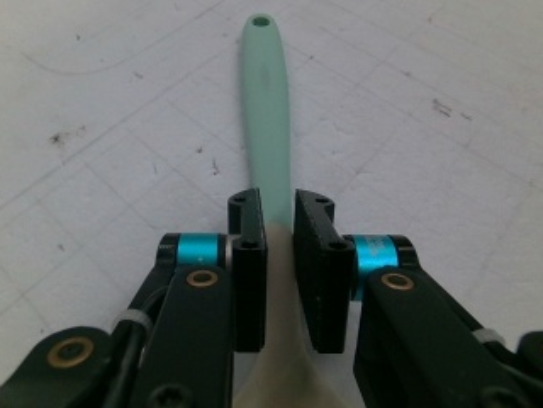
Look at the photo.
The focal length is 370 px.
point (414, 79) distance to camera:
15.8 cm.
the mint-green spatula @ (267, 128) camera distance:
12.9 cm.
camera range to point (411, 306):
6.4 cm.
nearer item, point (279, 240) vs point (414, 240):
Point (279, 240).
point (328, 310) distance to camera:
7.8 cm.
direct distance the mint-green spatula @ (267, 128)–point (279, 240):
4.7 cm.
